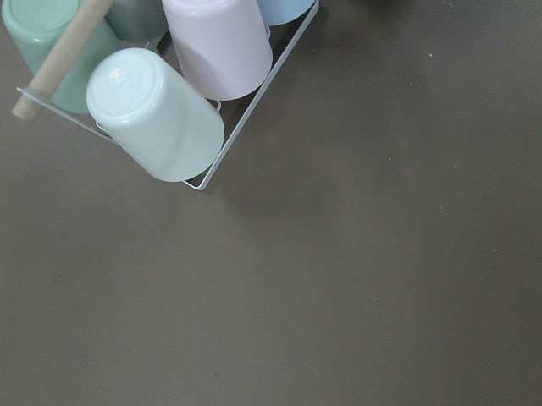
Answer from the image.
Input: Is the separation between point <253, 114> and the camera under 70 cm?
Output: Yep
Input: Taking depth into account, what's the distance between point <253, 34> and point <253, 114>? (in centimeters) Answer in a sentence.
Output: I get 12.5 cm.
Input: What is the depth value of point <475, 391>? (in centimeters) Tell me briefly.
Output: Approximately 34.6 cm.
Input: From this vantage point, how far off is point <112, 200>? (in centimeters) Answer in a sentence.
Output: It's about 40.7 cm away.
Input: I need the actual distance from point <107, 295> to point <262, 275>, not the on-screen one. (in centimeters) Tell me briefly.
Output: Roughly 16.1 cm.
